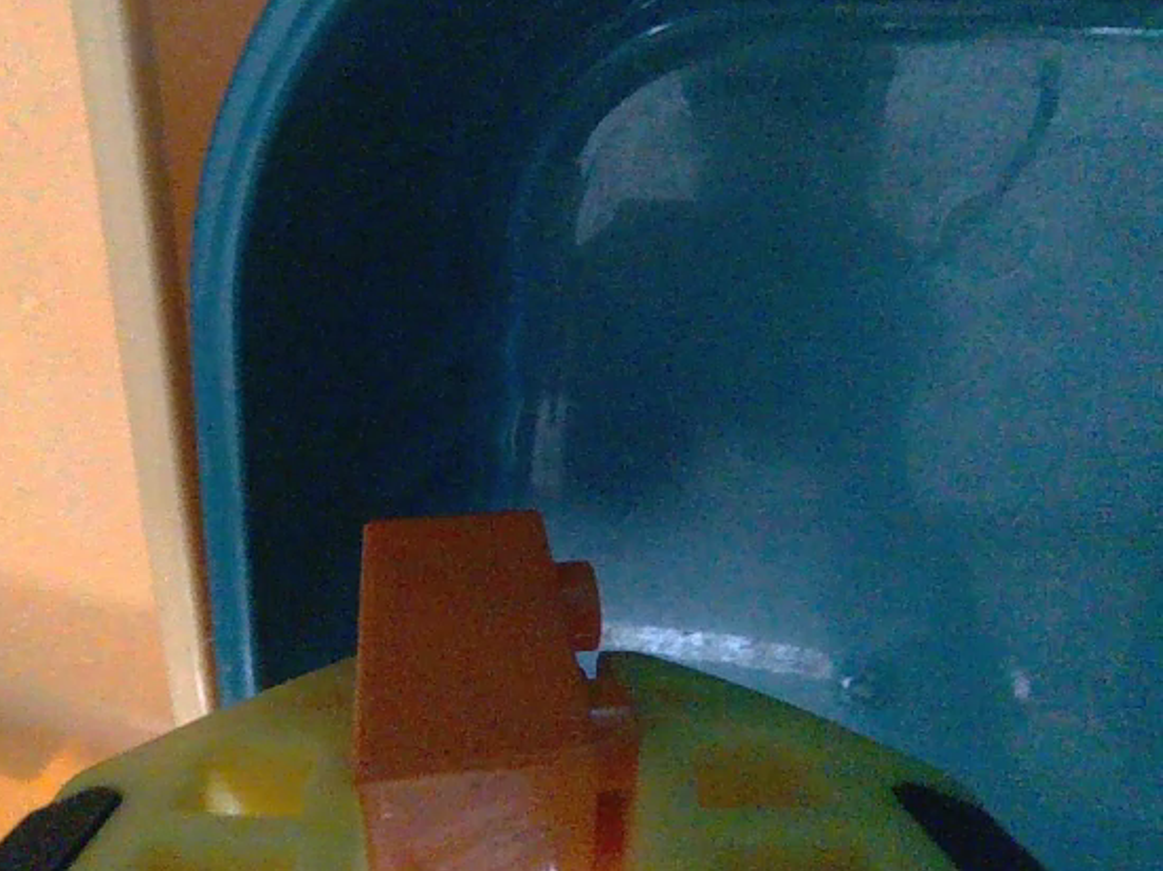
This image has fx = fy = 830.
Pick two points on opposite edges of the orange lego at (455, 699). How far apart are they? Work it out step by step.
Actual size ≈ 2.4 cm
Edge pixels: (356, 699), (624, 699)
Size in the image = 624 - 356 = 268 px
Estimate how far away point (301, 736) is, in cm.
7.1
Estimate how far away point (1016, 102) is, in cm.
10.6
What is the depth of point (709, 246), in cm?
12.3
